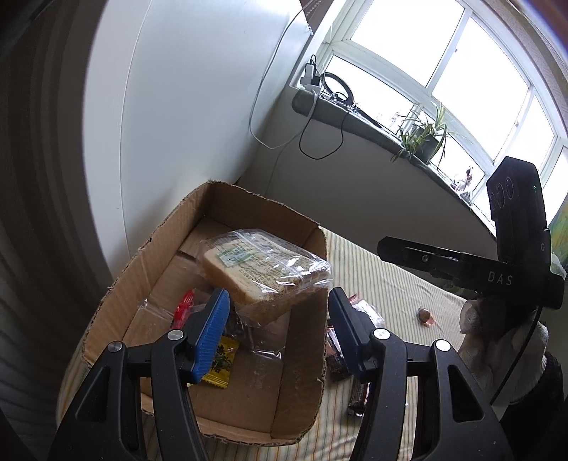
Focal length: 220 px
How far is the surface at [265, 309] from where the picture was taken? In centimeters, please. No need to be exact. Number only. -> 17
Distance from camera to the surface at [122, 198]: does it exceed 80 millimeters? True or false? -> True
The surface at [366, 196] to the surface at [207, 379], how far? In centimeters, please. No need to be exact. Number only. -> 74
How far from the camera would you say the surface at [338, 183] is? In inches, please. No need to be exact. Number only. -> 28
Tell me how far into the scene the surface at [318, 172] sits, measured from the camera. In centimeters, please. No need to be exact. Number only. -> 71
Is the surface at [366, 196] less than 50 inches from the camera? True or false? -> True
